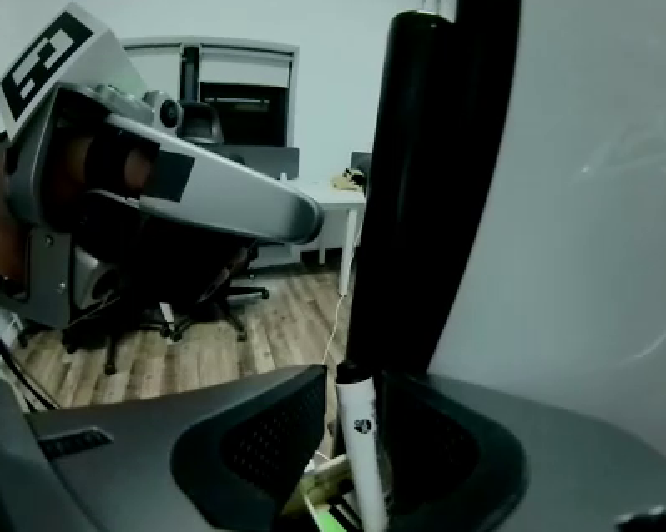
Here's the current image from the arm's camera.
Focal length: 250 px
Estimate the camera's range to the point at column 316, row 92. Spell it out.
one hundred seventy-four centimetres
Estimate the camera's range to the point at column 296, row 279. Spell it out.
two hundred nine centimetres
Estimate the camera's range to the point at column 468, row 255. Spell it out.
seven centimetres
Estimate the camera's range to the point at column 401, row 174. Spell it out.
seven centimetres
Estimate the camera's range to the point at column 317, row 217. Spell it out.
eleven centimetres
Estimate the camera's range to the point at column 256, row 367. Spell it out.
one hundred thirty-two centimetres
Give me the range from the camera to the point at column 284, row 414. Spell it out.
eight centimetres
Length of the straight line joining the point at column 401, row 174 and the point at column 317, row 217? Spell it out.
five centimetres
